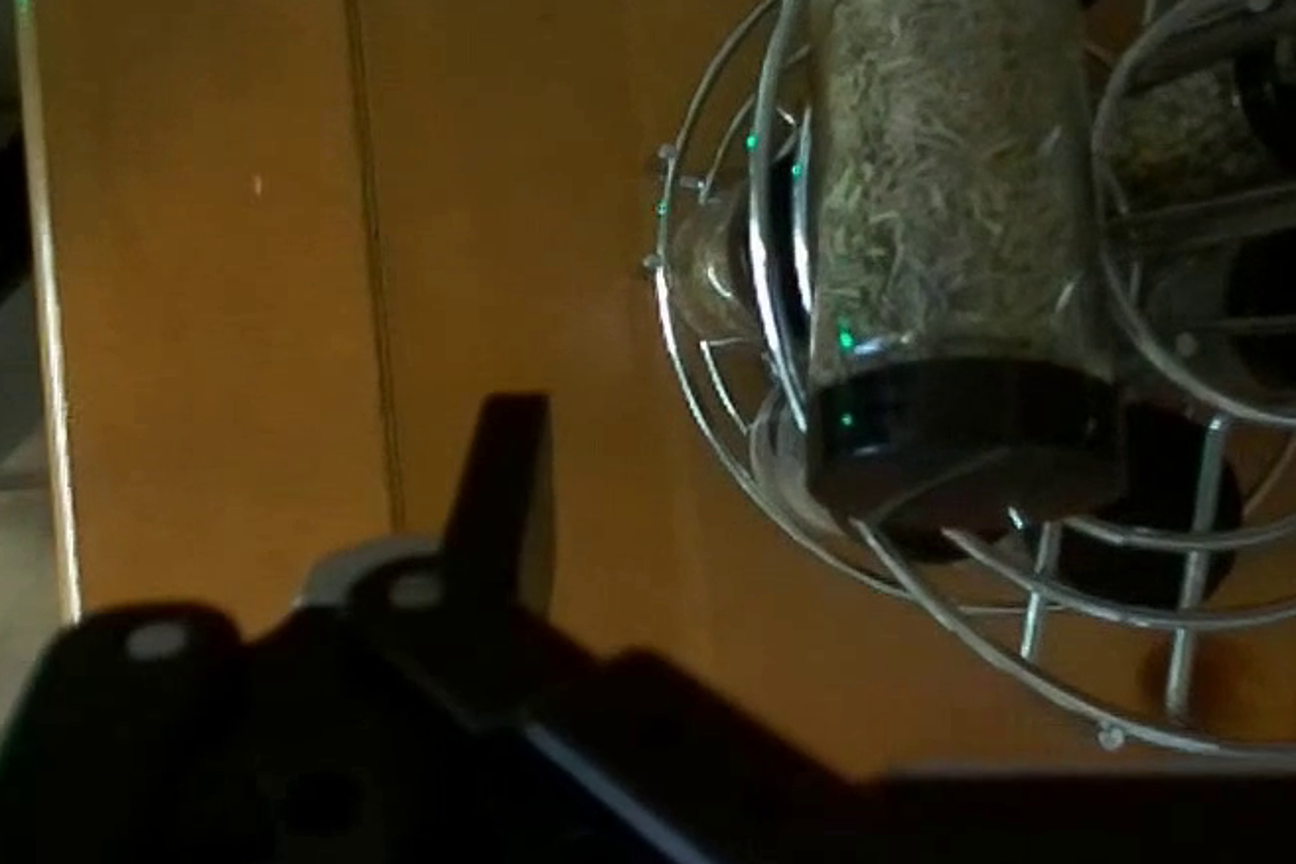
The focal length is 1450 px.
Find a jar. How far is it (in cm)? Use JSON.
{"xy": [959, 401], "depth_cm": 19.2}
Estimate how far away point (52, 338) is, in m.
0.374
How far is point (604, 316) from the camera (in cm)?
39.1
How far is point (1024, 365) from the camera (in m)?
0.195
